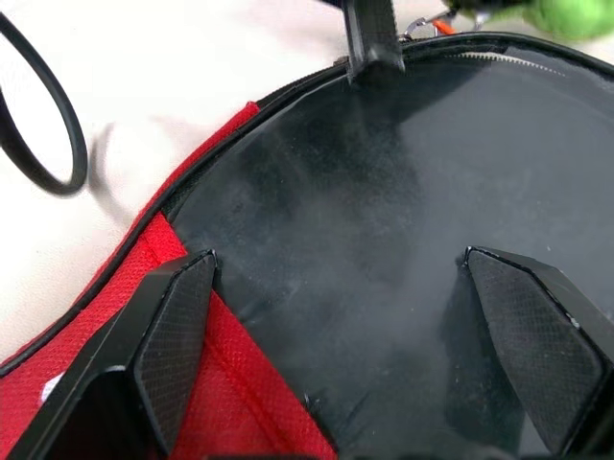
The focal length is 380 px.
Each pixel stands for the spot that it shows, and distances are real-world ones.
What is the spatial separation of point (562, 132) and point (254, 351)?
0.118 meters

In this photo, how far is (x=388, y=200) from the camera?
0.112 meters

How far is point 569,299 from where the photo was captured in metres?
0.069

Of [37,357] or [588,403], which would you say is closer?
[588,403]

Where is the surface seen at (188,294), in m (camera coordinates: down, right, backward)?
(0.014, -0.024, -0.081)

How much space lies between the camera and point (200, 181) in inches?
4.41

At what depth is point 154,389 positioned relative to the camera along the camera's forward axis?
0.064 meters

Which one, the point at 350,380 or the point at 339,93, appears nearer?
the point at 350,380

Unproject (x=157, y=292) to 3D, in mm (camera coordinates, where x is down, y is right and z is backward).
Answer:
(12, -28, -72)

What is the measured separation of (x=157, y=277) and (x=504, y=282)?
7.5 centimetres

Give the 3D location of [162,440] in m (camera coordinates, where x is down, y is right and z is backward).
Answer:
(0.037, -0.024, -0.066)

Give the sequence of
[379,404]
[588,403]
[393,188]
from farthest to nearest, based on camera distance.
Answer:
[393,188] → [379,404] → [588,403]

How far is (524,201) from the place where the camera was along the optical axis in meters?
0.114

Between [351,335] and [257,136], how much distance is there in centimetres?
6.6

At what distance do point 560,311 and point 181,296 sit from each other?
0.071 m

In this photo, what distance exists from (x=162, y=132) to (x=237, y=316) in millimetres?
80

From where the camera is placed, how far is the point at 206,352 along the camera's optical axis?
9.0 centimetres

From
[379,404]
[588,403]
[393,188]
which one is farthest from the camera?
[393,188]

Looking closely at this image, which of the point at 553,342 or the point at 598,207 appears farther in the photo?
the point at 598,207

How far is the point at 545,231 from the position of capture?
0.110m

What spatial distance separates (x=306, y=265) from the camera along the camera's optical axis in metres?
0.104

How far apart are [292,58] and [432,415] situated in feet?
0.446

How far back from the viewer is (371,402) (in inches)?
3.54
